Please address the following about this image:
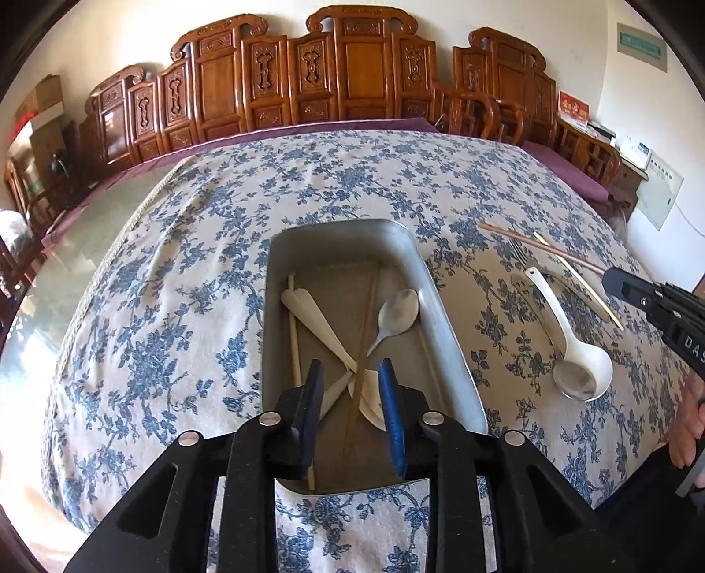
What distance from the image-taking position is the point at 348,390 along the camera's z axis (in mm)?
195

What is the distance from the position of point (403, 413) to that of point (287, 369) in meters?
0.13

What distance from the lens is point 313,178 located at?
41.0 cm

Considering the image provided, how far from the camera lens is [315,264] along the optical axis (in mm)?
267

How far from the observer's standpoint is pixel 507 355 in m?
0.21

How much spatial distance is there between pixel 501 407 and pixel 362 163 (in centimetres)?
43.9

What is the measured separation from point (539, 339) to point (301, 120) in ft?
4.22

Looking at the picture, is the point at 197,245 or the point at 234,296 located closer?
the point at 234,296

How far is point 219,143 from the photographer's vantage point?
38.28 inches

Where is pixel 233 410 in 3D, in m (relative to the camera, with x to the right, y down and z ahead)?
(-0.090, 0.085, 0.181)

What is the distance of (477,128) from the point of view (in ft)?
2.46

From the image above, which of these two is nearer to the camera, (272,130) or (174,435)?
(174,435)

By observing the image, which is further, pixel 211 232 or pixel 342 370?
pixel 211 232

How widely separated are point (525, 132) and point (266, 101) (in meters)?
1.10

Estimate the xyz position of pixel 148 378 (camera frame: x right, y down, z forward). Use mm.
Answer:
(-190, 74, 193)

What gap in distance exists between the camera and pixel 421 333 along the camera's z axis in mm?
223

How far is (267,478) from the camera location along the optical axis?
0.06 metres

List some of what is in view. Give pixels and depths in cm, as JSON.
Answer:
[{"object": "metal tray", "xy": [441, 309], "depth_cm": 17.6}]
